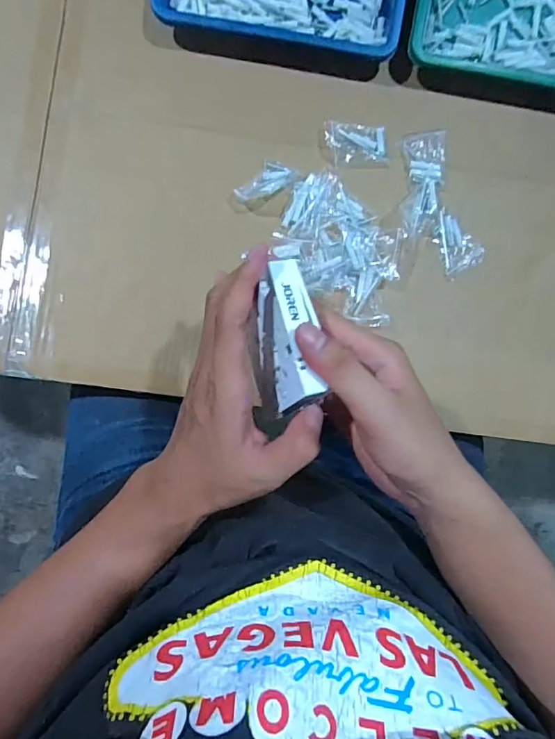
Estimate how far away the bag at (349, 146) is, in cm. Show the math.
Edges: (319, 143), (386, 143)
Actual size ≈ 6.7 cm
Size in pixels = 386 - 319 = 67 px
Focal length ≈ 480 px
Distance = focal length · actual size / size in pixels = 480 · 6.7 / 67 = 48.0 cm
